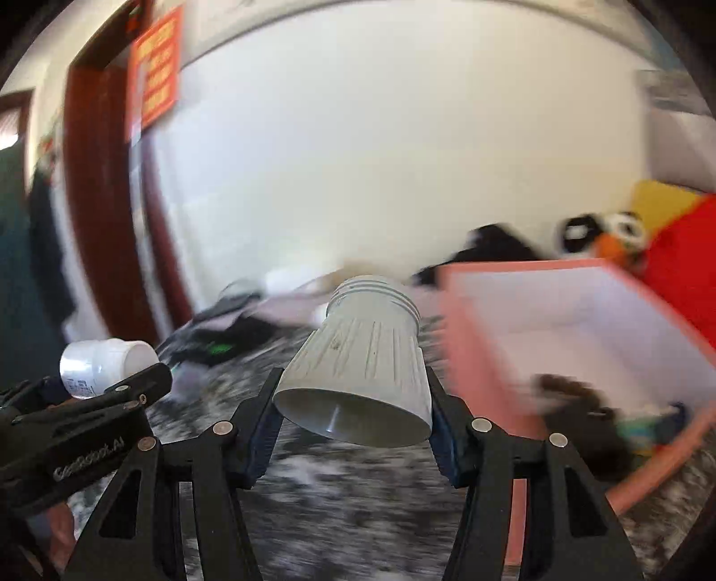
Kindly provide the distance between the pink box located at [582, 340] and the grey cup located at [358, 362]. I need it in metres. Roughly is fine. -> 0.46m
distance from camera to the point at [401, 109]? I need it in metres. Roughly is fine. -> 0.52m
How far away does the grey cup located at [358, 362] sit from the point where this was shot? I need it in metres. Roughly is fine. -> 0.09m
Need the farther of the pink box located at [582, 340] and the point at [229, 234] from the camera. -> the point at [229, 234]
